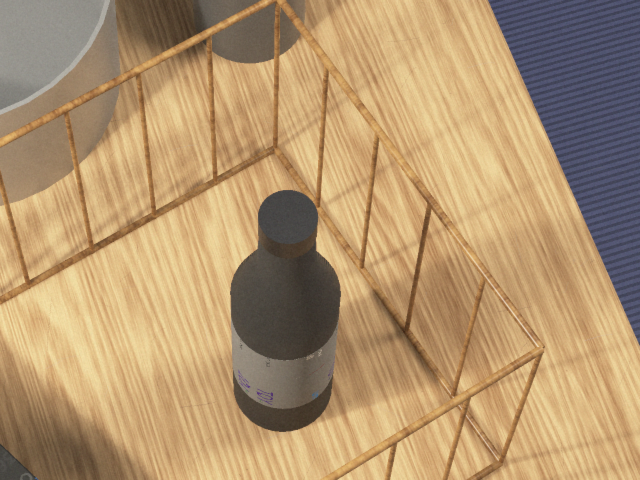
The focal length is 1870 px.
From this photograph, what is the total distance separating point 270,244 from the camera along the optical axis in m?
0.928

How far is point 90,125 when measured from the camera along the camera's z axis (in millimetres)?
1174

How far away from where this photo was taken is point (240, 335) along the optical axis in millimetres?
1020

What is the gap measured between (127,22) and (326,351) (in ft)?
1.053

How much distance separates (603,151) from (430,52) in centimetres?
102.7

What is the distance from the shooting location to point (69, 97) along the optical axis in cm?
111.7

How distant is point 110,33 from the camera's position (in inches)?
44.92

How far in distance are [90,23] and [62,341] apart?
22.6 centimetres

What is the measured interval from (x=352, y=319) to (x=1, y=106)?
0.882 ft

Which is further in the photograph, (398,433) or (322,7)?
(322,7)

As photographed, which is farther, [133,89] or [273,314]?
[133,89]

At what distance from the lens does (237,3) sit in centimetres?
116.9

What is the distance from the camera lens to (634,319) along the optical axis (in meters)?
2.139

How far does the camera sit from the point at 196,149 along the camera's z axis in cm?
120.4

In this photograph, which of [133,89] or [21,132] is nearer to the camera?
[21,132]

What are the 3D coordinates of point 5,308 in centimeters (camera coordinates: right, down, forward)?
(-19.4, 4.2, 115.3)

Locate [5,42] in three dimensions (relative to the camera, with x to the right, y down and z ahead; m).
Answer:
(-0.207, -0.130, 1.230)
